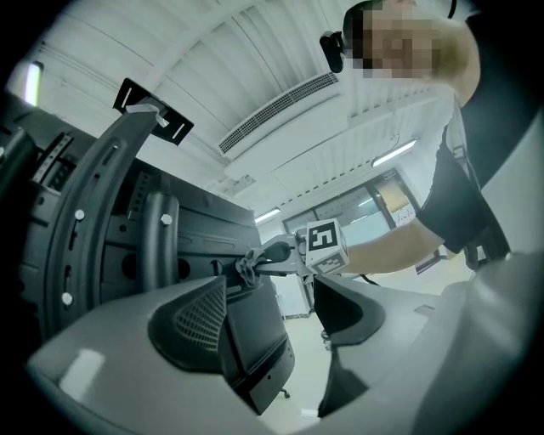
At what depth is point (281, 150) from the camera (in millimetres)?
1455

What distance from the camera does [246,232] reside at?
1.707ft

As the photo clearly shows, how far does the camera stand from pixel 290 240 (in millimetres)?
275

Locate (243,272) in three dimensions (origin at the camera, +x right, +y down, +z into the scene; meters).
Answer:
(-0.058, 0.121, 0.256)

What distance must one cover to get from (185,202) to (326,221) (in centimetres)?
35.8

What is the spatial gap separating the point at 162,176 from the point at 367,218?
3814mm

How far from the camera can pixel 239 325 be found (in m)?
0.270

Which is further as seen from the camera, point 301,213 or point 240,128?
point 301,213

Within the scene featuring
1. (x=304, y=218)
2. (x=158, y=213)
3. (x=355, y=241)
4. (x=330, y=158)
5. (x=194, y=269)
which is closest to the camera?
(x=158, y=213)

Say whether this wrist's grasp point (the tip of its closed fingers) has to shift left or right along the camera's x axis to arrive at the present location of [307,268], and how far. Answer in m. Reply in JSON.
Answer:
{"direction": "right", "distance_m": 0.059}

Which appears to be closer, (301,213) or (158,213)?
(158,213)

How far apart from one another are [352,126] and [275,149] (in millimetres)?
1211

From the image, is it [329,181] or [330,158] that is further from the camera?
[329,181]

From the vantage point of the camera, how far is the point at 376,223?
2.720 metres

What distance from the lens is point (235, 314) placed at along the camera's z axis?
0.924 ft

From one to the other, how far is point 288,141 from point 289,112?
1.119 feet

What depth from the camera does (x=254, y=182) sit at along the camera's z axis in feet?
6.833

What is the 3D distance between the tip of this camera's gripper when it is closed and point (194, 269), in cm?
15.6

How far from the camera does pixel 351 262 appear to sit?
25.0 centimetres

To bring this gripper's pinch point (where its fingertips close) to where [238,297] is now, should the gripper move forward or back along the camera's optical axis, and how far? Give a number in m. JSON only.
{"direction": "forward", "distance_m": 0.121}

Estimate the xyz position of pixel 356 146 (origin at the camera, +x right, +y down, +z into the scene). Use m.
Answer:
(1.673, -1.351, 2.061)

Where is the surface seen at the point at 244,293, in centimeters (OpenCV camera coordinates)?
(-5.7, 16.7, 24.7)

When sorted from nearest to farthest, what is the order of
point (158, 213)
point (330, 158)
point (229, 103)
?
1. point (158, 213)
2. point (229, 103)
3. point (330, 158)

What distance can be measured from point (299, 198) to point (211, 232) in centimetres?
329.5

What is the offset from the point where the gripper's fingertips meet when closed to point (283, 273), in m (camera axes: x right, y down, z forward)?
(0.017, 0.066, 0.137)

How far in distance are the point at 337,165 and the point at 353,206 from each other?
1.311 metres

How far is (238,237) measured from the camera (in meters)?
0.450
